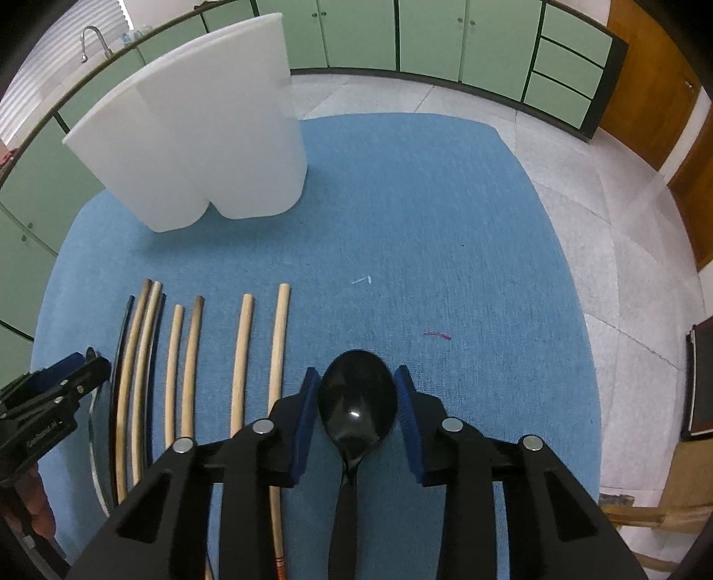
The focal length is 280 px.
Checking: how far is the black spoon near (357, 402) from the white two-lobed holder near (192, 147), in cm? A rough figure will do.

15 cm.

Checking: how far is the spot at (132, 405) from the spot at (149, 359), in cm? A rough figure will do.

4 cm.

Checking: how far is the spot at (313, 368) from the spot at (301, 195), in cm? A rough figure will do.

12 cm.

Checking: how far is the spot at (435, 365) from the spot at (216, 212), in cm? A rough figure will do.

19 cm.

